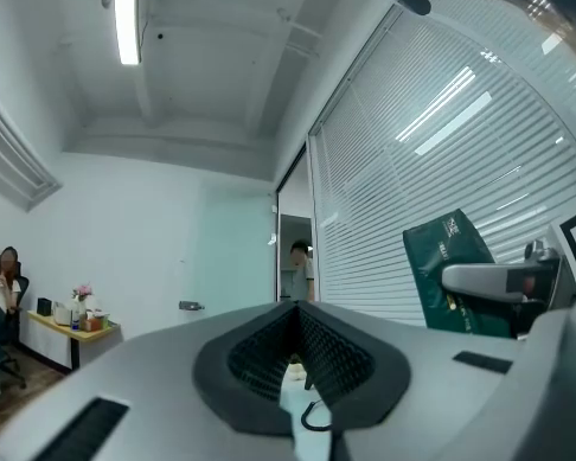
Seen from the camera, pixel <189, 171> lies at a depth of 1.9 metres.
Seen from the camera, pixel <199, 243> lies at a depth of 1.7 metres.
Seen from the camera, pixel <290, 376> lies at a depth of 0.7 metres.
Seen from the camera, pixel <191, 228> lies at a depth of 1.7 metres.
Seen from the camera, pixel <388, 141> lies at a depth of 0.6 metres.
